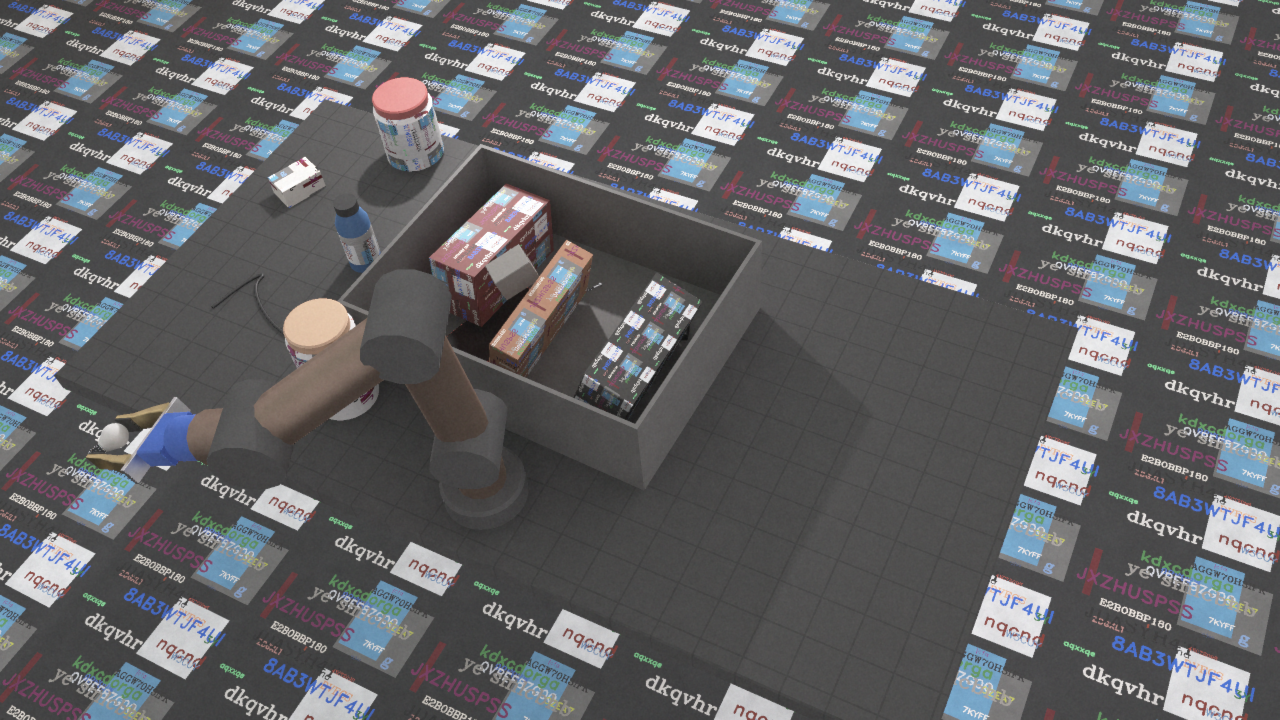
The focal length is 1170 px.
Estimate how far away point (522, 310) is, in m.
1.354
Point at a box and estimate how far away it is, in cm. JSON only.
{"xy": [638, 348], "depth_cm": 129.5}
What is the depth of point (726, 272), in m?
1.439
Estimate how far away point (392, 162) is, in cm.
165.6
